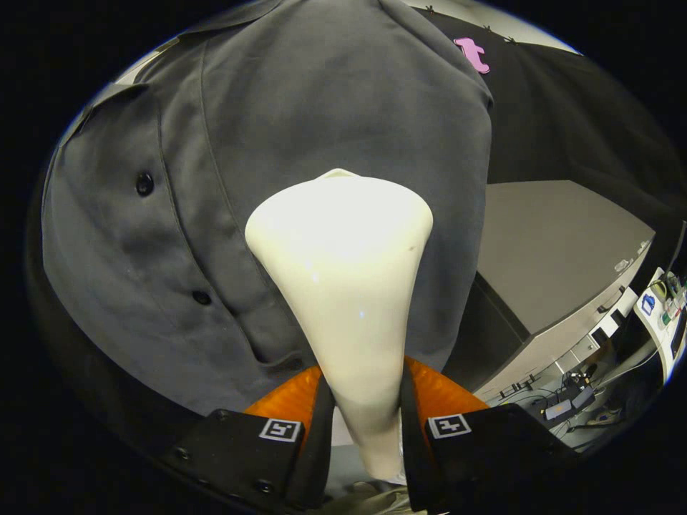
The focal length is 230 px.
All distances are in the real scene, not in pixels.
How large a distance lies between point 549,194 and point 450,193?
44.9 cm

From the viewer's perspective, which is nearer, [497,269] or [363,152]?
[363,152]

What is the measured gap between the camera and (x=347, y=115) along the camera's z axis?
0.11m

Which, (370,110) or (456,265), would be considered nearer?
(370,110)

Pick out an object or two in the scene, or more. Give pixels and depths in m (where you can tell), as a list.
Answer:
- floor [585,436]
- grey table [559,243]: 0.215 m
- white garment steamer [345,286]
- button placket [201,297]: 0.148 m
- dark grey button-up shirt [302,129]: 0.112 m

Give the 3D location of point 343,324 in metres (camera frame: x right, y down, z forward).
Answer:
(-0.001, 0.037, 0.108)

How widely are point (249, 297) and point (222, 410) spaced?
10.1 cm

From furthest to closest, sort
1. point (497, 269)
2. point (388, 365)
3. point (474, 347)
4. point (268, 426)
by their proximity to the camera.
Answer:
point (474, 347), point (497, 269), point (388, 365), point (268, 426)

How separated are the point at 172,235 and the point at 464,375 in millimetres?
388

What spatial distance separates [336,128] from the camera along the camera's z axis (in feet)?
0.38

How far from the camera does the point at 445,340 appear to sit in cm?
21.4

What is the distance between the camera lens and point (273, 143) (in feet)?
0.37

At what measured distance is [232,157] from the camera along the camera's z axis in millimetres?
112

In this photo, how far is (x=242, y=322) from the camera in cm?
16.3

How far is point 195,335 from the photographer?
0.16m

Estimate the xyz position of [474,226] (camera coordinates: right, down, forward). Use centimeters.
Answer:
(8.4, -2.4, 13.4)

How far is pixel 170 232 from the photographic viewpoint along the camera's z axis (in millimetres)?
122

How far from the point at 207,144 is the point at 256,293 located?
0.388 ft
